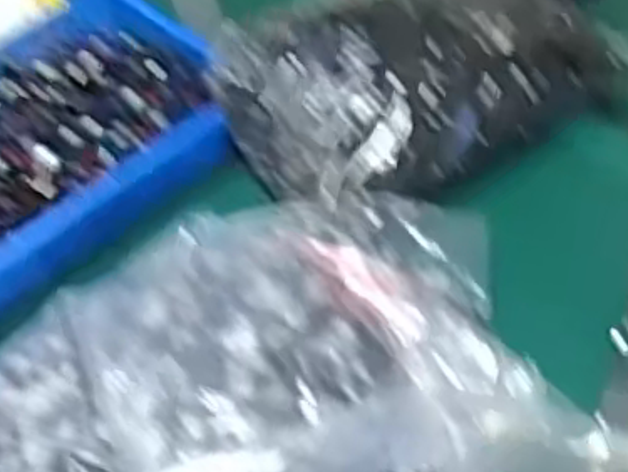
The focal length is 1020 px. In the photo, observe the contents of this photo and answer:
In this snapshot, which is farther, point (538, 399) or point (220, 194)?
point (220, 194)

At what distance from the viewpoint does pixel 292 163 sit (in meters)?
0.852

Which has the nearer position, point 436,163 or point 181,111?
point 436,163

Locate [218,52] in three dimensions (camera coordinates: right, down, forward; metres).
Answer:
(-0.086, -0.168, 0.970)

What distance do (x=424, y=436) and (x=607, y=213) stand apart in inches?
14.36

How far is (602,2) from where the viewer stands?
997 millimetres

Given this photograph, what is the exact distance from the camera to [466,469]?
63.1 cm

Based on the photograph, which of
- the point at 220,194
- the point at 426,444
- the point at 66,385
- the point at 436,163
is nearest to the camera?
the point at 426,444

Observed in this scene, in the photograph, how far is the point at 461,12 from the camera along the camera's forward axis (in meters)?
0.877

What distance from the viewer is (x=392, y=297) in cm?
67.4

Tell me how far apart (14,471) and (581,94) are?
1.809 feet

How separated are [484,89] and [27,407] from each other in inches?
17.21

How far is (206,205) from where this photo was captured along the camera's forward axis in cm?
91.9

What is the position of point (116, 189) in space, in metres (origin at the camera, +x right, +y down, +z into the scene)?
(-0.163, -0.038, 0.884)

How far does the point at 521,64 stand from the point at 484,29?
0.141 feet

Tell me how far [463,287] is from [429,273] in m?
0.037

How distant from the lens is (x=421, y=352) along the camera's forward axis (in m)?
0.656

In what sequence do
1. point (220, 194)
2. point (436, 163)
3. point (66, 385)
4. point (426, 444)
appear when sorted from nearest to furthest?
point (426, 444) < point (66, 385) < point (436, 163) < point (220, 194)

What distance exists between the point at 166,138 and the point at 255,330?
25.9 cm

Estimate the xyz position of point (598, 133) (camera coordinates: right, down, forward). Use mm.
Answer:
(254, -93, 896)

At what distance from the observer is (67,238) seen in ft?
2.831

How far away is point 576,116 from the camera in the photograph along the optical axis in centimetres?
89.1

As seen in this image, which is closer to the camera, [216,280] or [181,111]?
[216,280]
